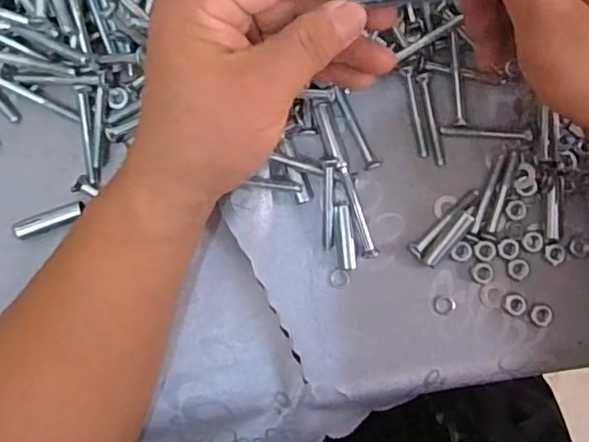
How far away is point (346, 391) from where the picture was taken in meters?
0.36

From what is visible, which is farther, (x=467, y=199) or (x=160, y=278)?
(x=467, y=199)

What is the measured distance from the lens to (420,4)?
0.34 metres

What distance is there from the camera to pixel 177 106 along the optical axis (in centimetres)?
25.1

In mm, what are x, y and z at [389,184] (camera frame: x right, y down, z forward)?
(59, -22, 353)

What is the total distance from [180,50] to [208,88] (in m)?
0.02

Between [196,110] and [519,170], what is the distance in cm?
20.3

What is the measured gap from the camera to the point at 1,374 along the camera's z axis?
0.927ft

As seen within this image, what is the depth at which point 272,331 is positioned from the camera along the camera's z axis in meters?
0.35

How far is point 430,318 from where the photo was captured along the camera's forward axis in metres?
0.35

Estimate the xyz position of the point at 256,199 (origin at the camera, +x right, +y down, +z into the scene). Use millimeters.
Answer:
(-21, -13, 350)

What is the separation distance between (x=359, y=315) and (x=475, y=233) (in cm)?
8.6

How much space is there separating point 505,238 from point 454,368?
86 mm

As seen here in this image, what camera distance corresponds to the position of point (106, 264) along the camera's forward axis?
10.83 inches

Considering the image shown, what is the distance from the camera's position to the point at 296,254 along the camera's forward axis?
0.35 m

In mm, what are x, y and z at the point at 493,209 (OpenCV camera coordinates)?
(122, -7, 346)

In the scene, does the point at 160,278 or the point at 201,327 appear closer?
the point at 160,278

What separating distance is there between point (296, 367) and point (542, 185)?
0.610 ft

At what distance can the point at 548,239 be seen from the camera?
0.34 metres

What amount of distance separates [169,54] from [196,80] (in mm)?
16
